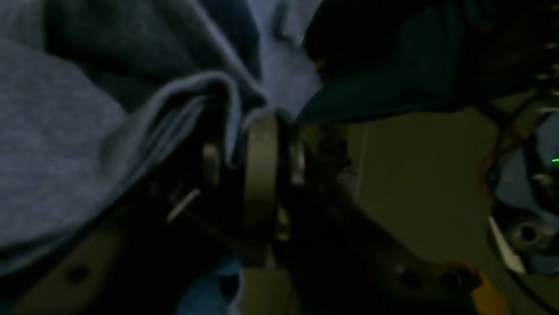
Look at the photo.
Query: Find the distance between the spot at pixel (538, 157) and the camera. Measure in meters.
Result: 0.326
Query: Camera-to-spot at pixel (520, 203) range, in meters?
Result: 0.335
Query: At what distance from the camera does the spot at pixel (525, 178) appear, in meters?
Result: 0.332
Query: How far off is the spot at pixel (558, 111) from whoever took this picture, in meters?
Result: 0.317
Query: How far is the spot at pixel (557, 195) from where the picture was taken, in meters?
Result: 0.321
